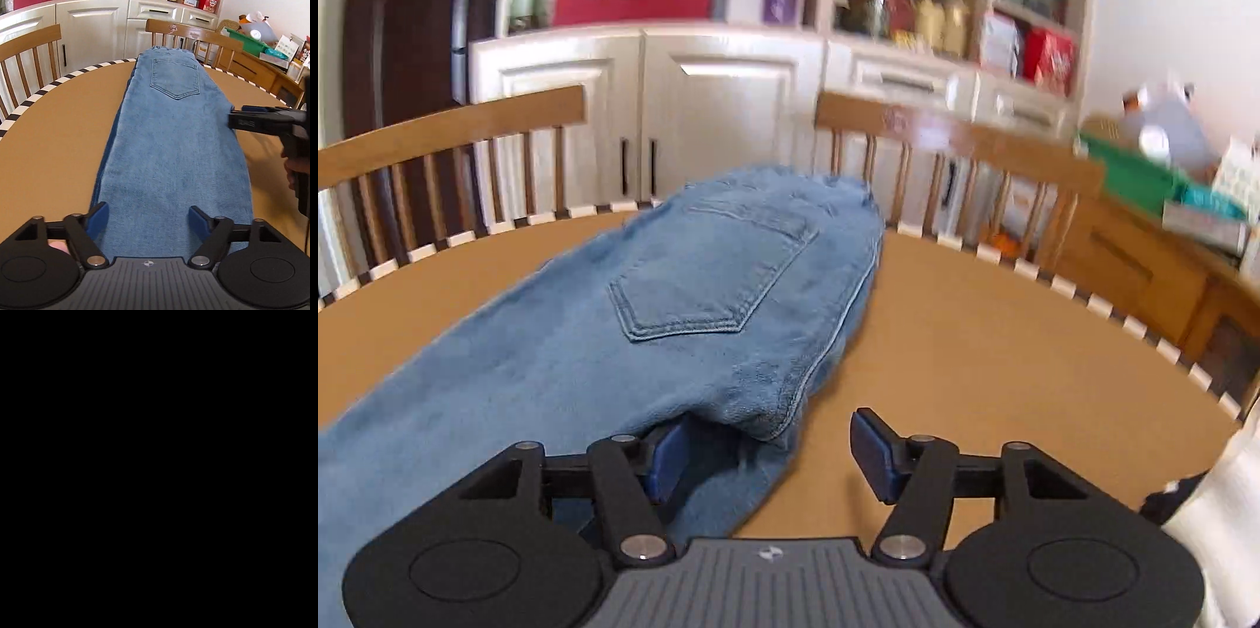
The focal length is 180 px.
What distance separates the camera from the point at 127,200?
0.156 meters

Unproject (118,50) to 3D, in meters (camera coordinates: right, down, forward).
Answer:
(-0.220, -0.665, 0.959)

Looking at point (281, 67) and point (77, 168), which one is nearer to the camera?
point (77, 168)

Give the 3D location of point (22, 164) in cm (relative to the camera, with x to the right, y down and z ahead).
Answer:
(-16.4, 0.9, 17.3)

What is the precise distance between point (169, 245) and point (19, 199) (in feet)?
0.532

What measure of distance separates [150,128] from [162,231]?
0.428 ft

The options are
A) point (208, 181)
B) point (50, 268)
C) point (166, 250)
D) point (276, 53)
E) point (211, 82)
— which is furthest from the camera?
point (276, 53)

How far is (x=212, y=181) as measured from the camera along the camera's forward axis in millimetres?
187

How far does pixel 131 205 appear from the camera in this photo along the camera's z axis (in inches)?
6.08

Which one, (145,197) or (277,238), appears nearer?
(277,238)

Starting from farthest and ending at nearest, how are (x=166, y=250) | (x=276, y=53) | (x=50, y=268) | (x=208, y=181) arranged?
(x=276, y=53)
(x=208, y=181)
(x=166, y=250)
(x=50, y=268)

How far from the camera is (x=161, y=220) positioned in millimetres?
149

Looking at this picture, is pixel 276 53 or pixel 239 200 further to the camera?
pixel 276 53

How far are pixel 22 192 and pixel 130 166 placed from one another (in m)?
0.127

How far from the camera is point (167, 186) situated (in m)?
0.174

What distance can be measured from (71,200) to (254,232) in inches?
6.39

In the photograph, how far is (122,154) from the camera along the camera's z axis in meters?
0.189

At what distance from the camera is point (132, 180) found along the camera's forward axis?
171 millimetres

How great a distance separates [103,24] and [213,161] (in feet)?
3.329

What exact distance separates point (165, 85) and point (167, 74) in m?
0.040

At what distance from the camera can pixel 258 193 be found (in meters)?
0.202

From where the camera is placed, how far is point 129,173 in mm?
176

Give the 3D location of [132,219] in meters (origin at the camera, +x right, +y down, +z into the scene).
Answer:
(-0.019, 0.056, 0.147)
